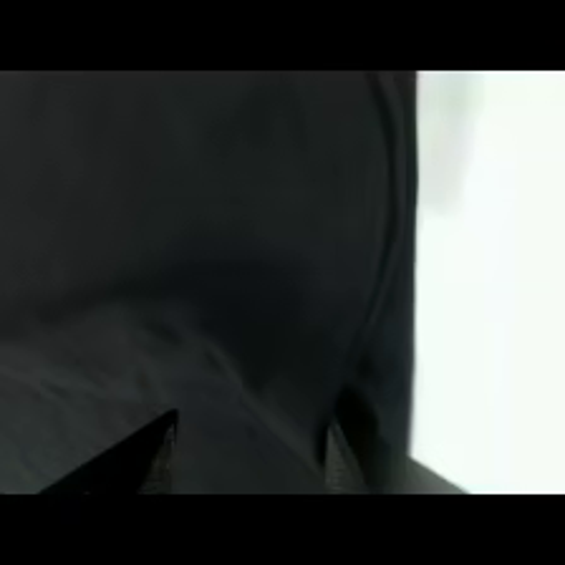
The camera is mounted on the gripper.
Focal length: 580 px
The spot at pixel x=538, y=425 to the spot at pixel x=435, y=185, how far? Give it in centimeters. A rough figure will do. That's roughly 8 centimetres.
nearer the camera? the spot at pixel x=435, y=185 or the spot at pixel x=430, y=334 The closer one is the spot at pixel x=435, y=185.
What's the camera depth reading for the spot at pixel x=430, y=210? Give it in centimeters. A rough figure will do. Close to 16 centimetres.
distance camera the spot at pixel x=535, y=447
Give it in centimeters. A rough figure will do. About 18 centimetres.
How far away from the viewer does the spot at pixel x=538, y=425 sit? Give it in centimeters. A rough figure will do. It's about 18 centimetres away.
